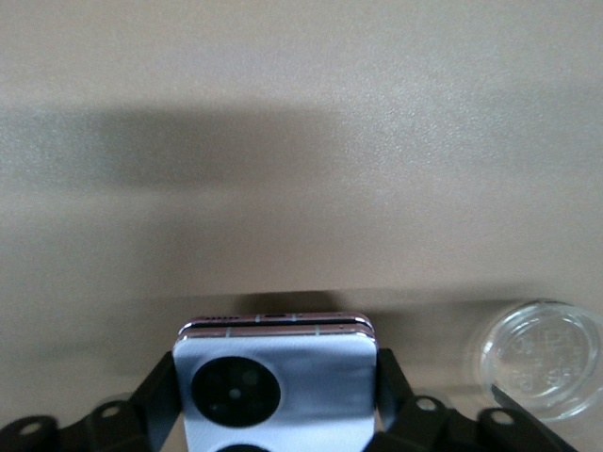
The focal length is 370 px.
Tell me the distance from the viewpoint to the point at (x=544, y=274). about 16.3 cm
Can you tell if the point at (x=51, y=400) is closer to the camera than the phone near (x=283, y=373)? no
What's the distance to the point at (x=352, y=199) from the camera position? about 15.3 cm
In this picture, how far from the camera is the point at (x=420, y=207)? about 15.4 cm
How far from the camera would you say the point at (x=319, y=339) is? about 12.7 cm
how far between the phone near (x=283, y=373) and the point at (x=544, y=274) about 12.5 cm
